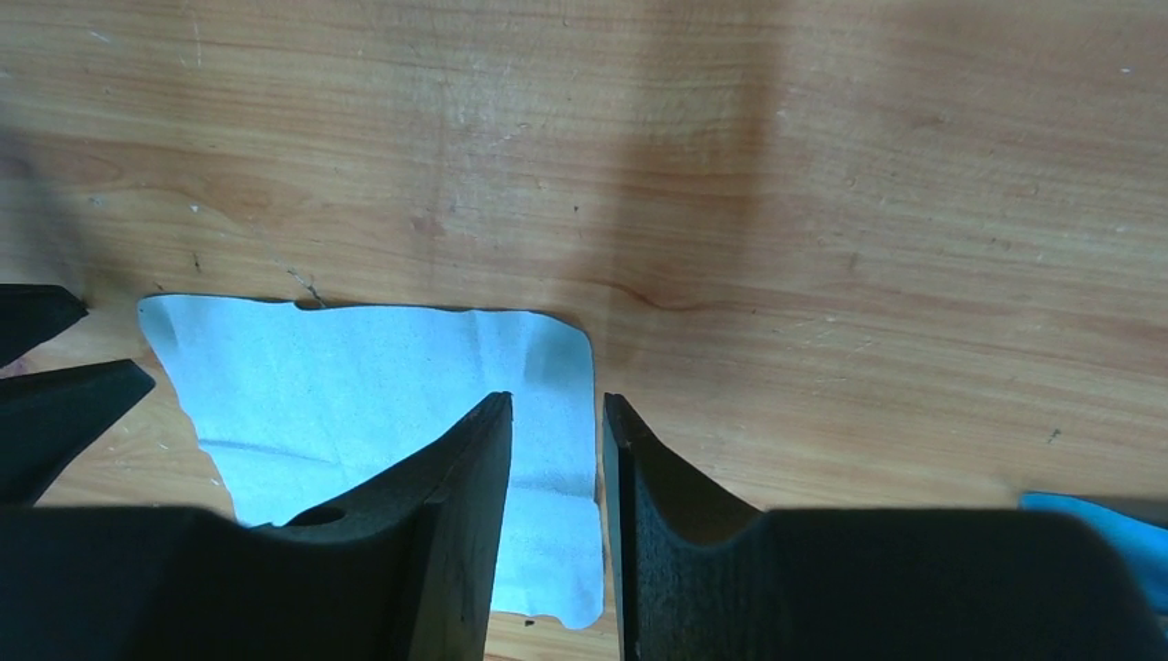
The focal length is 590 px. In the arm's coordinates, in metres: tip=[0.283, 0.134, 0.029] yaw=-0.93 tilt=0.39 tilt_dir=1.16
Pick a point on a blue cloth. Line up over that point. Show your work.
Blue cloth: pixel (1132, 536)
Going straight down, the gripper lands at: (565, 378)
Gap right in the picture ≈ 0.143 m
Gap up in the picture ≈ -0.026 m
Picture right, in the arm's axes = (cos(yaw), sin(yaw)) = (cos(-0.93), sin(-0.93)) = (0.598, -0.802)
Picture up, in the arm's axes = (-sin(yaw), cos(yaw)) = (0.802, 0.598)
Move = gap right · picture right + gap up · picture up = 0.143 · (0.598, -0.802) + (-0.026) · (0.802, 0.598) = (0.065, -0.130) m
Goal = tip + move = (0.283, 0.134) + (0.065, -0.130) = (0.348, 0.004) m
Distance to move = √(0.065² + (-0.130)²) = 0.145 m
Already lined up (within 0.02 m)? 0.145 ≥ 0.02, so no
